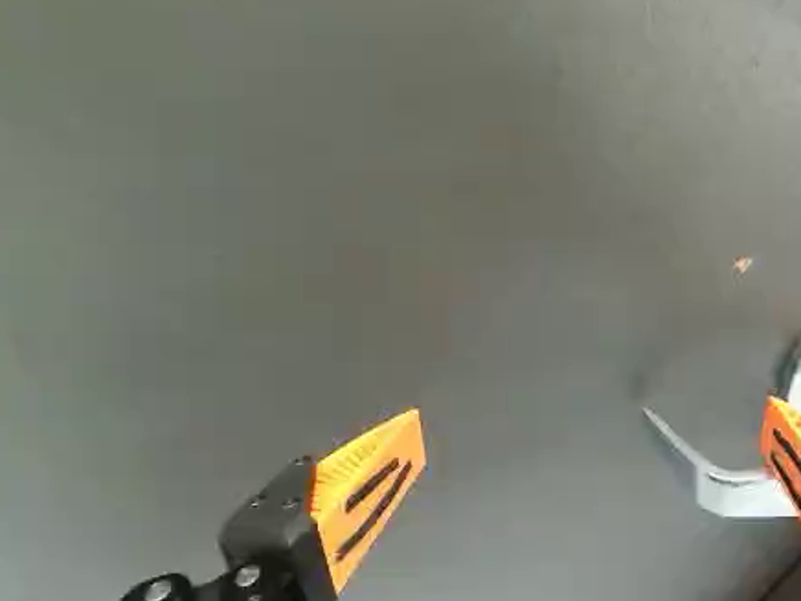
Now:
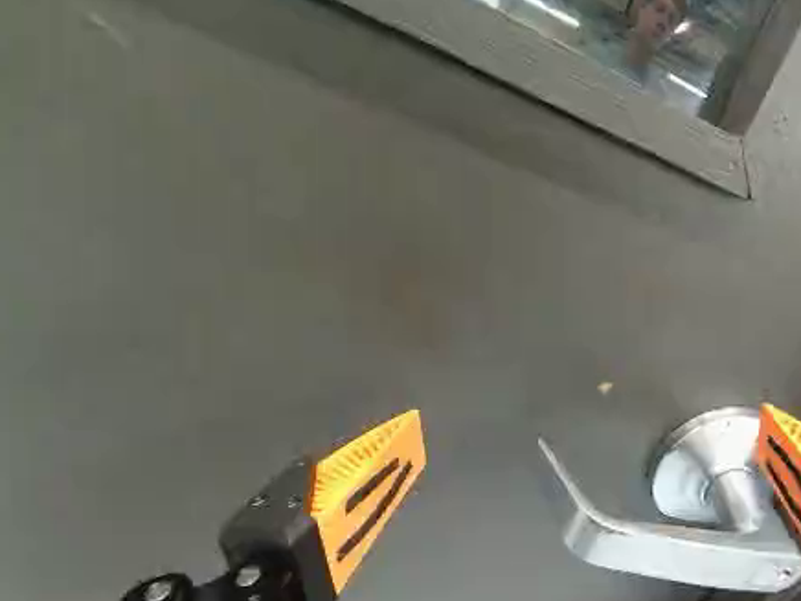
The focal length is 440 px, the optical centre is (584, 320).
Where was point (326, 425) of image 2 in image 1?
[422, 304]
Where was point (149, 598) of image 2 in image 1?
on the gripper
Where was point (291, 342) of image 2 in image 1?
[385, 198]
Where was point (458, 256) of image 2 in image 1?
[577, 83]
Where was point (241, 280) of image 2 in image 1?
[329, 114]
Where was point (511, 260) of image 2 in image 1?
[640, 88]
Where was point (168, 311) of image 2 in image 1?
[250, 155]
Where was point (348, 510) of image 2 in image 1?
on the gripper
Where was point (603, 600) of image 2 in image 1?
[710, 528]
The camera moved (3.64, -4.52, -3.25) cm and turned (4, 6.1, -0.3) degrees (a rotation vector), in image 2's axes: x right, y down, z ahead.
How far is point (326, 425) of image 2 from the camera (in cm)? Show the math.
Match in image 1: (422, 304)
Lens distortion: small
Without the rotation = (422, 304) rotated by (-4, -6.1, 0.3) degrees = (366, 334)
Disparity in y = 334 − 425 = -91 px
Pixels from centre = 334 − 320 = 14 px
Depth = (focal length × move down − pixels from centre × move ahead) ÷ disparity = (440 × (-4.52) − 14 × (-3.25)) ÷ (-91) = (-1988.8 − (-45.5)) ÷ (-91) = -1943.3 ÷ (-91) = 21.4 cm
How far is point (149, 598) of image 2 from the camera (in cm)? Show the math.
Match in image 1: it moves with the camera, so can't triangulate
Depth by eye ≈ 9.7 cm
